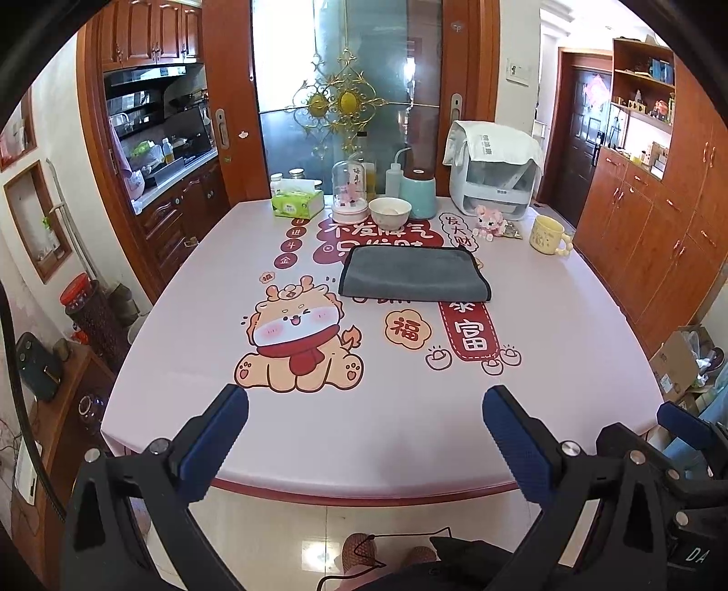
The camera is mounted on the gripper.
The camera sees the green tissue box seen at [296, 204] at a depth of 75.7 cm.
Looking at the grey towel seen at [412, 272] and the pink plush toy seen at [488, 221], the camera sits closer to the grey towel.
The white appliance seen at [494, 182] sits 71.5 cm from the camera.
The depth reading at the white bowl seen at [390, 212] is 72.3 cm.
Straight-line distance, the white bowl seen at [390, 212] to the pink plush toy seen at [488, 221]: 27.1 cm.
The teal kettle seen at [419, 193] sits 71.3 cm from the camera.
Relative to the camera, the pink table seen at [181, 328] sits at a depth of 48.6 cm.
